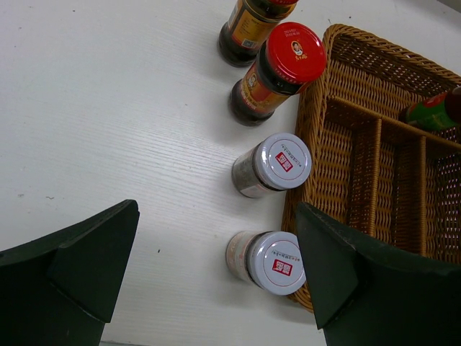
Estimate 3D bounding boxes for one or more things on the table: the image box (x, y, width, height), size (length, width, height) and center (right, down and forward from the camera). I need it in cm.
1. jar with red lid: [229, 22, 97, 104]; [6.2, 6.1, 13.5]; [4.5, -10.6, 34.2] cm
2. jar with white lid: [232, 133, 80, 65]; [6.2, 5.7, 9.5]; [4.1, -0.4, 34.2] cm

